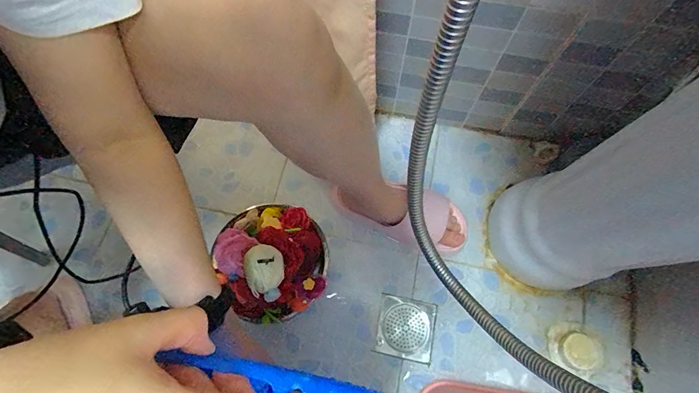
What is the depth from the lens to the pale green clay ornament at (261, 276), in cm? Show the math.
Edges: (266, 244), (266, 301)
Physical size parallel to the image plane ≈ 8.2 cm
Size in pixels = 301 - 244 = 57 px
Focal length ≈ 350 px
Depth = focal length * physical size / size in pixels = 350 * 8.2 / 57 = 50.4 cm
